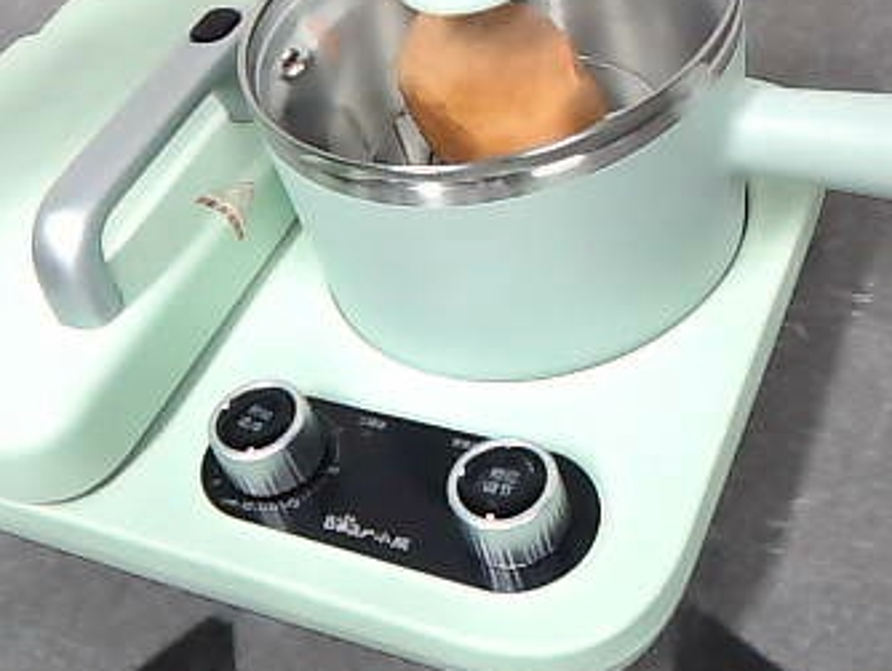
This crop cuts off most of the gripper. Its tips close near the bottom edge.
find the forward offset of the steamer at 532,276 from the fingertips along the approach axis
[millimetres] Roughly is fine.
235 mm
find the forward offset of the potato at 495,89 from the fingertips along the approach axis
[millimetres] Roughly is fine.
266 mm
Right or left: which way to slide the gripper toward the potato at 495,89?
Right
What left-right shift would put the TCP in line with the steamer at 532,276 (millimetres)? Roughly is fine.
25 mm right
